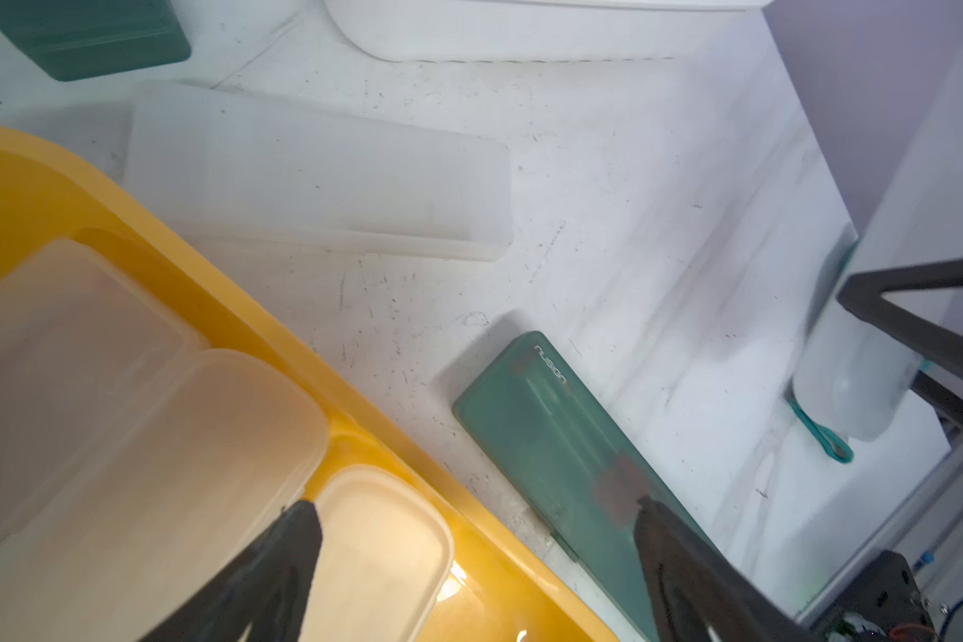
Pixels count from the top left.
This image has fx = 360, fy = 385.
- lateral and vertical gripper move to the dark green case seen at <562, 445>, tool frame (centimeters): right: 4.5, down: 7.1
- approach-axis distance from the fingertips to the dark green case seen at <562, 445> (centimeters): 9.5
